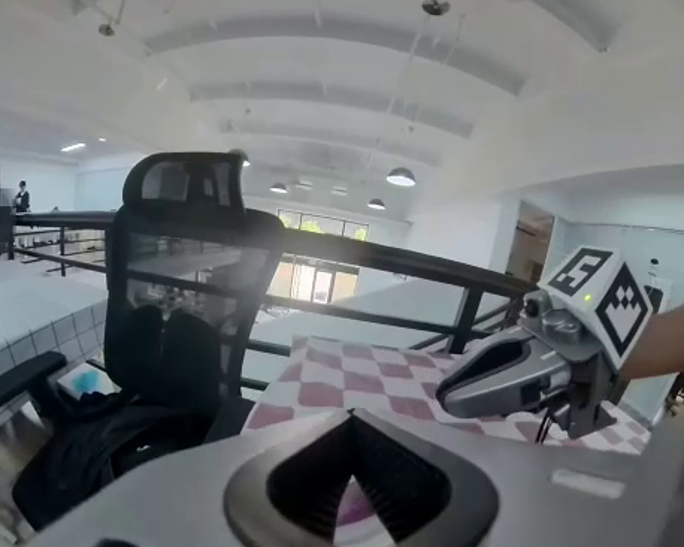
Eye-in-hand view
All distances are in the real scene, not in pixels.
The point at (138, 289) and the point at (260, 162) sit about 636 cm from each other.
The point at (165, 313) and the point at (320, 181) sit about 591 cm from each other.
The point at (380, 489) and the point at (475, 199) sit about 455 cm from each other.
